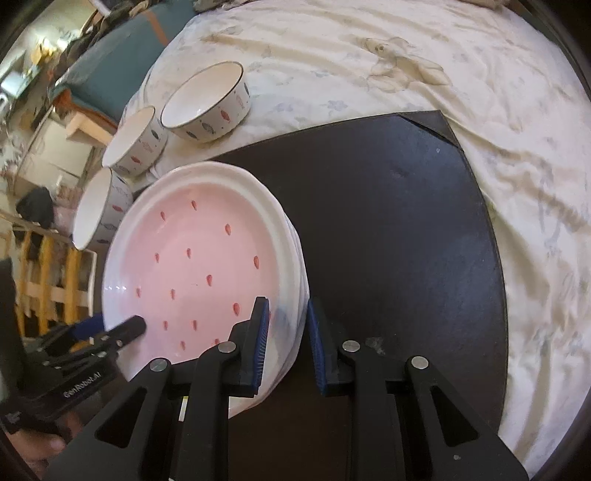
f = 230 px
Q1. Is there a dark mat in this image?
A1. yes

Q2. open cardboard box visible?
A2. no

